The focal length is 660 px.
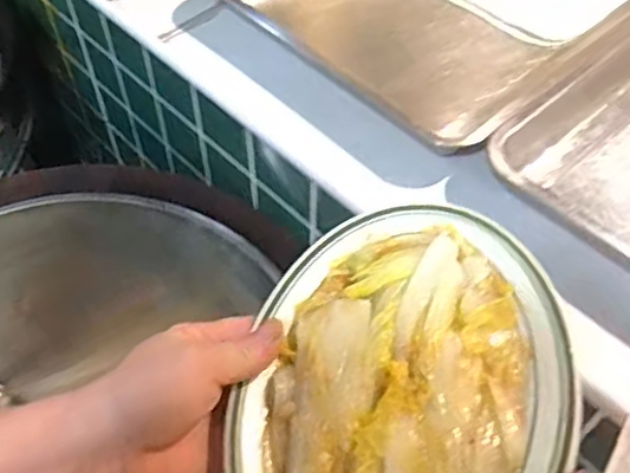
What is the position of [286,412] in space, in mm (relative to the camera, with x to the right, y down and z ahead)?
(-19, 97, 387)

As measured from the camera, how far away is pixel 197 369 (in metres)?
0.358

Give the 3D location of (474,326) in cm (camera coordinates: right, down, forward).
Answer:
(8.8, 5.0, 41.0)

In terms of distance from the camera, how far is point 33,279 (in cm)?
69.2

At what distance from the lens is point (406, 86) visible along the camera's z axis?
71.7 centimetres

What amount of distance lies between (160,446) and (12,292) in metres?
0.394

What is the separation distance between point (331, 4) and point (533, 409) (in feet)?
1.834

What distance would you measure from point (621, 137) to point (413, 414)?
0.426 metres

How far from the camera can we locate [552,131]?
65.9 cm

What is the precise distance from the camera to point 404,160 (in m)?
0.648

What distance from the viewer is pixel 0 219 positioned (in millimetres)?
794

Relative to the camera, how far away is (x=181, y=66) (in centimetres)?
76.2

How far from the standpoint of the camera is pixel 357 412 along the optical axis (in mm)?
379

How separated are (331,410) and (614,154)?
1.412ft

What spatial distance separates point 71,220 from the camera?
0.779 m

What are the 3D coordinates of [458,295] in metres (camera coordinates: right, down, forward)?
(0.082, 0.033, 0.424)

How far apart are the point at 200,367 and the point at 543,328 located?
0.203m

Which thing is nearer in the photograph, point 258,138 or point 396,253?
point 396,253

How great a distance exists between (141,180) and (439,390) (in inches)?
21.86
